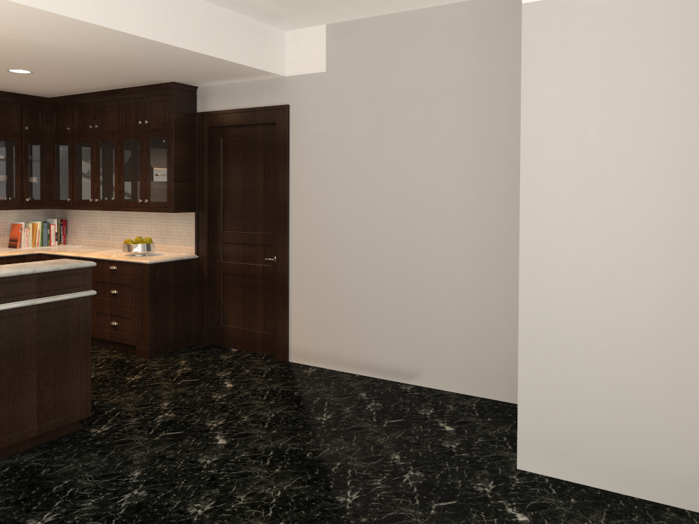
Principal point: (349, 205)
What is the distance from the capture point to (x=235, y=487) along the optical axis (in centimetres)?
315

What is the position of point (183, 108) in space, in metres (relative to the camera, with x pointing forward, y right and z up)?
(5.87, -1.62, 0.94)

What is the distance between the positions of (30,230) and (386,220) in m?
4.26

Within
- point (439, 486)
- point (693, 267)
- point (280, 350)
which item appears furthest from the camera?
point (280, 350)

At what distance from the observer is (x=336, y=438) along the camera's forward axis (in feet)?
12.4

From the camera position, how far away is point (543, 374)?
330 cm

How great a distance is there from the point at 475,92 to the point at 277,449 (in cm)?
285

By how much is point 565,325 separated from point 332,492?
151 centimetres

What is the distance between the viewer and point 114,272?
19.0ft

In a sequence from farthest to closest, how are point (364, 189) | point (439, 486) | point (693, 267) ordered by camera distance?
1. point (364, 189)
2. point (439, 486)
3. point (693, 267)

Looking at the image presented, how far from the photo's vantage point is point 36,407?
357 cm

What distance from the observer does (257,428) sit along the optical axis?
3.93 m

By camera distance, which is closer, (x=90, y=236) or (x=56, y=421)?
(x=56, y=421)

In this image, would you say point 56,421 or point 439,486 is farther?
point 56,421

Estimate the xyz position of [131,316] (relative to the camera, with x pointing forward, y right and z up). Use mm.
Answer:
(5675, -2054, -1047)

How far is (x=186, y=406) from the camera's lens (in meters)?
4.34

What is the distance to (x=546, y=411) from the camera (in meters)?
3.29

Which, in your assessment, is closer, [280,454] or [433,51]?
[280,454]

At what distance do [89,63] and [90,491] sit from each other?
130 inches

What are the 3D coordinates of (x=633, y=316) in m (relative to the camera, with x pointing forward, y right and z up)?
(3.06, 1.44, -0.57)

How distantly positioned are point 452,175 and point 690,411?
2.27 metres

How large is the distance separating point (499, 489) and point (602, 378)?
790mm

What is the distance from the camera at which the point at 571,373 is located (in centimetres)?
322
